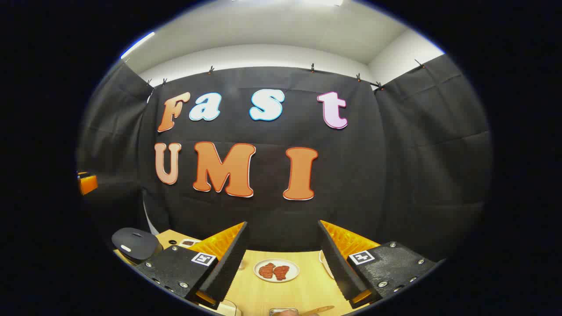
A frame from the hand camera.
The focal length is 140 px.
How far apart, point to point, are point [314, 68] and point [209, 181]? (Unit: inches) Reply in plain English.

Measured point to point, point [314, 68] and point [209, 181] are 45.0 inches apart.

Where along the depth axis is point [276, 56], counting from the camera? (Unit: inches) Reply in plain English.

Point [276, 56] sits 33.1 inches from the camera.

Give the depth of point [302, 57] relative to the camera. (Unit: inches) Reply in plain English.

In this image, the depth of point [302, 57] is roughly 33.9 inches.

